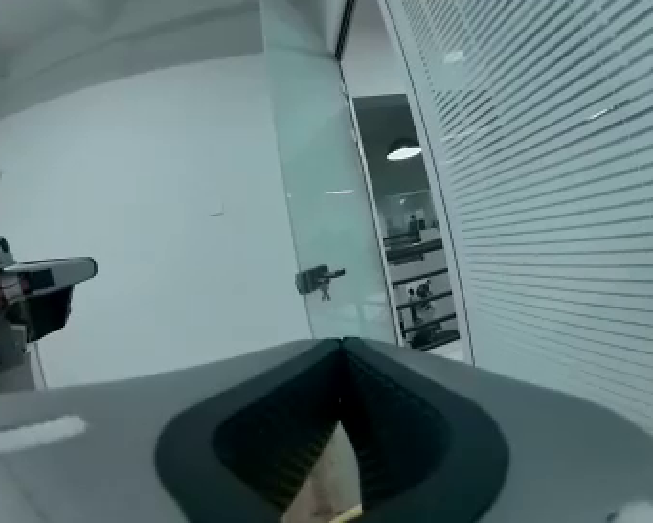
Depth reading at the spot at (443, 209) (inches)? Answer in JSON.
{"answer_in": 32.4}
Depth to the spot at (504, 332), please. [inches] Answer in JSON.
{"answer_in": 26.9}
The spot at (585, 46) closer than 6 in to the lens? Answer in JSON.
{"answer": false}
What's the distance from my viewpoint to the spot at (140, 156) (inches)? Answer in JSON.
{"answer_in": 66.0}
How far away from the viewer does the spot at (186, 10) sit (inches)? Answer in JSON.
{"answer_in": 64.0}
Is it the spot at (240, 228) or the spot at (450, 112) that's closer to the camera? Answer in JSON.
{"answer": "spot at (450, 112)"}
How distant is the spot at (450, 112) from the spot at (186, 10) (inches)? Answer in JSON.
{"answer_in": 92.5}
